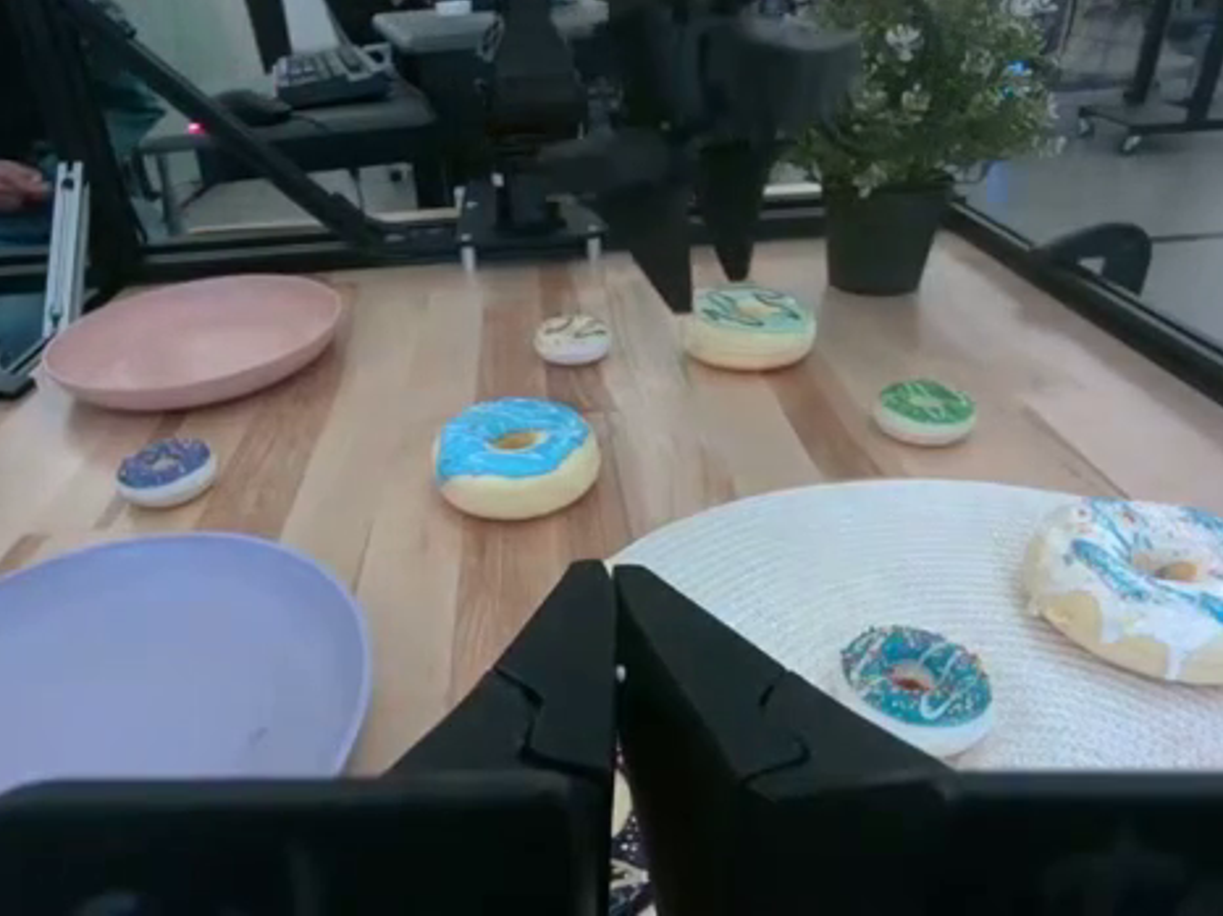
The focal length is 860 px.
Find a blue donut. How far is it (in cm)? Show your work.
Pixel: (510, 439)
Opposite edges: (440, 441), (590, 436)
Span in the image = √((590 - 440)² + (441 - 436)²) = 150 px
True span ≈ 7.3 cm
Depth = focal length · true span / span in the image = 860 · 7.3 / 150 = 41.9 cm
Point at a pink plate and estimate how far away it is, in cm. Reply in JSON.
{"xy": [190, 342], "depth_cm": 61.9}
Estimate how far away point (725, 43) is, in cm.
39.7
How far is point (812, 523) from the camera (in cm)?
38.5
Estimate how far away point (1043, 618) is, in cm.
31.7
